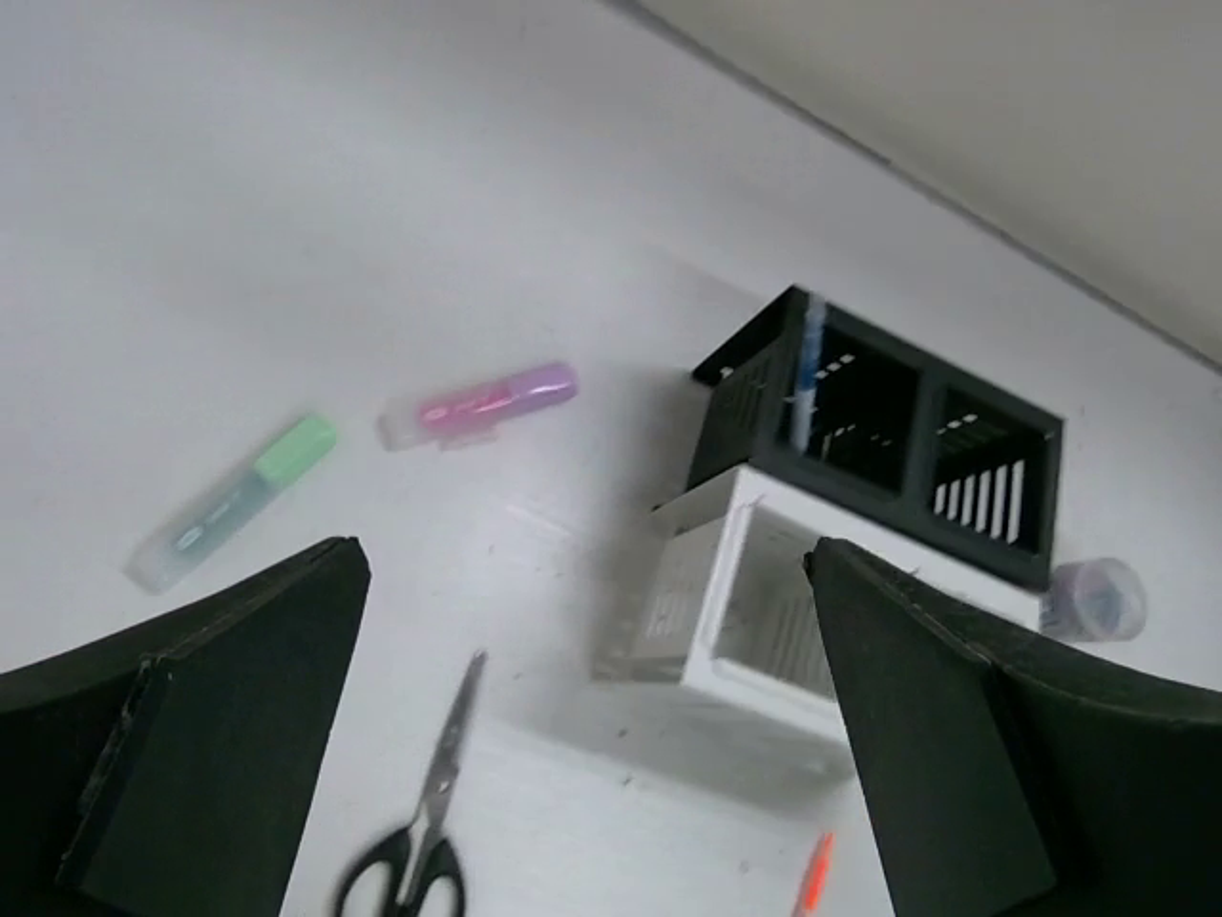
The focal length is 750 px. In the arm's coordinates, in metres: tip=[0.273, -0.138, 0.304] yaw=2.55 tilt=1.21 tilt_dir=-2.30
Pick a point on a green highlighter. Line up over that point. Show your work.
Green highlighter: at (235, 501)
Where the gripper would land: (427, 645)
Offset right in the picture: about -0.105 m
Offset up in the picture: about 0.070 m
Picture right, in the arm's axes = (cos(yaw), sin(yaw)) = (cos(2.55), sin(2.55)) = (-0.830, 0.558)
Picture up, in the arm's axes = (-sin(yaw), cos(yaw)) = (-0.558, -0.830)
Move = offset right * picture right + offset up * picture up = -0.105 * (-0.830, 0.558) + 0.070 * (-0.558, -0.830) = (0.048, -0.117) m
New position = tip + move = (0.273, -0.138) + (0.048, -0.117) = (0.321, -0.255) m
Length of the move = sqrt(0.048^2 + (-0.117)^2) = 0.126 m
Lined up before moving (within 0.02 m)? 0.126 >= 0.02, so no
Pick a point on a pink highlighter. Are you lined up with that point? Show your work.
Pink highlighter: at (461, 415)
Where the gripper would land: (427, 645)
Offset right in the picture: about 0.008 m
Offset up in the picture: about 0.130 m
Picture right, in the arm's axes = (cos(yaw), sin(yaw)) = (cos(2.55), sin(2.55)) = (-0.830, 0.558)
Picture up, in the arm's axes = (-sin(yaw), cos(yaw)) = (-0.558, -0.830)
Move = offset right * picture right + offset up * picture up = 0.008 * (-0.830, 0.558) + 0.130 * (-0.558, -0.830) = (-0.079, -0.103) m
New position = tip + move = (0.273, -0.138) + (-0.079, -0.103) = (0.194, -0.241) m
Length of the move = sqrt((-0.079)^2 + (-0.103)^2) = 0.130 m
Lined up (within 0.02 m)? 0.130 >= 0.02, so no
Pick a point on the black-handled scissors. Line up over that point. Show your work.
Black-handled scissors: at (417, 854)
Where the gripper would land: (427, 645)
Offset right in the picture: about 0.001 m
Offset up in the picture: about -0.105 m
Picture right, in the arm's axes = (cos(yaw), sin(yaw)) = (cos(2.55), sin(2.55)) = (-0.830, 0.558)
Picture up, in the arm's axes = (-sin(yaw), cos(yaw)) = (-0.558, -0.830)
Move = offset right * picture right + offset up * picture up = 0.001 * (-0.830, 0.558) + (-0.105) * (-0.558, -0.830) = (0.058, 0.088) m
New position = tip + move = (0.273, -0.138) + (0.058, 0.088) = (0.331, -0.050) m
Length of the move = sqrt(0.058^2 + 0.088^2) = 0.105 m
Lined up before moving (within 0.02 m)? 0.105 >= 0.02, so no
